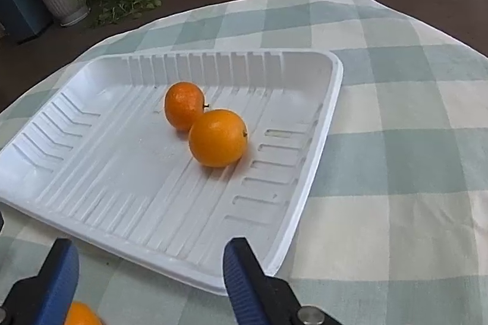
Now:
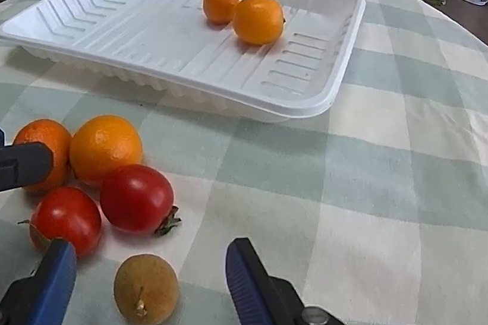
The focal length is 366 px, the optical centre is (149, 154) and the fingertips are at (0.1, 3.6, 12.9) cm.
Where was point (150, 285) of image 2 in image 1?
out of view
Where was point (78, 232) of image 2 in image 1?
out of view
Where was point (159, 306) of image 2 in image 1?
out of view
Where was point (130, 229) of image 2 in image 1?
out of view
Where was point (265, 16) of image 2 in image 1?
[223, 136]
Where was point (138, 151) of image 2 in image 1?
out of view
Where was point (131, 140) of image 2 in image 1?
[90, 324]
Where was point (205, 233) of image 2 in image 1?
out of view
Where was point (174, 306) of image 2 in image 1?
out of view
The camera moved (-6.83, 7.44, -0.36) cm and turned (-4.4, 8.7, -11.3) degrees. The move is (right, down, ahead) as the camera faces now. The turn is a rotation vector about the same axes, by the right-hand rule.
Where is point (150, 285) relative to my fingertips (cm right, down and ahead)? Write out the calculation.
In image 1: out of view, so can't triangulate
Depth ≈ 12.5 cm
Right of the camera ≈ 0.1 cm
Down from the camera ≈ 4.7 cm
Offset = (right, down, depth) − fingertips = (0.1, 4.7, 12.5) − (0.1, 3.6, 12.9) = (0.0, 1.1, -0.4) cm
Between the fingers? yes
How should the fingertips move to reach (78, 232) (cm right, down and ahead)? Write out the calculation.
In image 1: out of view, so can't triangulate
Depth ≈ 15.0 cm
Right of the camera = (x − centre x) × depth / focal length = (78 − 149) × 15.0 / 366 = -2.9 cm
Down from the camera = (y − centre y) × depth / focal length = (232 − 154) × 15.0 / 366 = 3.2 cm
Offset = (right, down, depth) − fingertips = (-2.9, 3.2, 15.0) − (0.1, 3.6, 12.9) = (-3.0, -0.4, 2.1) cm
Between the fingers? no
